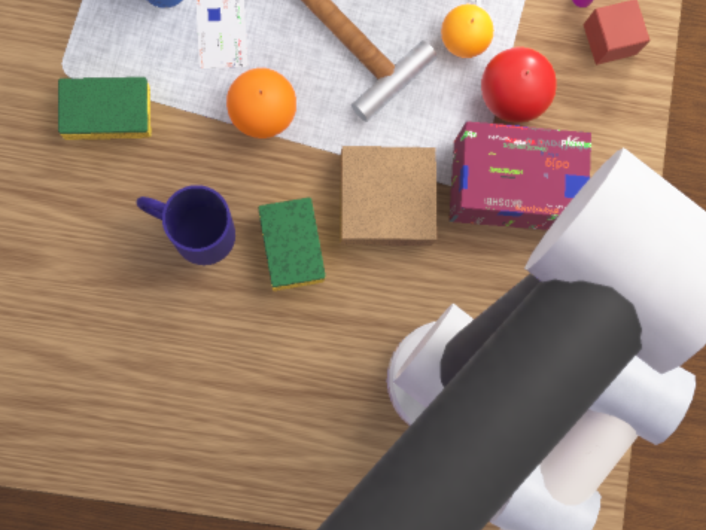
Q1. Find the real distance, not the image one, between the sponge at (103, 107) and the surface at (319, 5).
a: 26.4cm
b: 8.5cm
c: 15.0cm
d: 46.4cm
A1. a: 26.4cm

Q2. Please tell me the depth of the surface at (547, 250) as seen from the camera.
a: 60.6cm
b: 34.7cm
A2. a: 60.6cm

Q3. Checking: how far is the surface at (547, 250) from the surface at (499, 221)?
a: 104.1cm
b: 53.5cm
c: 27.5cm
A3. b: 53.5cm

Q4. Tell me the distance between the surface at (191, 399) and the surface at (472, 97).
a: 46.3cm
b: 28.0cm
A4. a: 46.3cm

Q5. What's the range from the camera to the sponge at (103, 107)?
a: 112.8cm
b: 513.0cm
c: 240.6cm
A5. a: 112.8cm

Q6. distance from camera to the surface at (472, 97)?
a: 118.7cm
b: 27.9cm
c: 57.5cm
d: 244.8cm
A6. a: 118.7cm

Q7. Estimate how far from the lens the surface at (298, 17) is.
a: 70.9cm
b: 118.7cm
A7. b: 118.7cm

